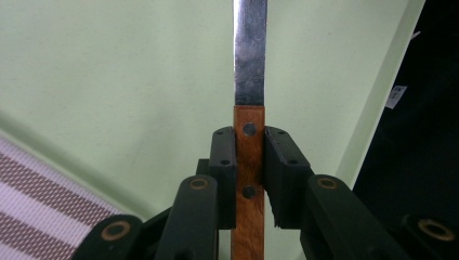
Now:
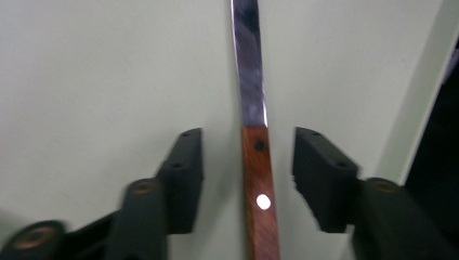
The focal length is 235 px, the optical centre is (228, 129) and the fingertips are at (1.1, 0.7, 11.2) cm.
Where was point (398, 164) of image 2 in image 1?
[356, 159]
